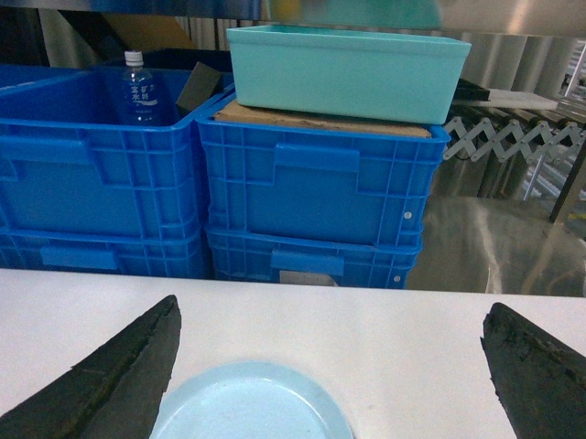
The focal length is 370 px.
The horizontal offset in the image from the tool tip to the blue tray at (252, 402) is 0.055 m left.
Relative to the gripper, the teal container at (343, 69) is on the right.
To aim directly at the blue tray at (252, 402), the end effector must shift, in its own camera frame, down.
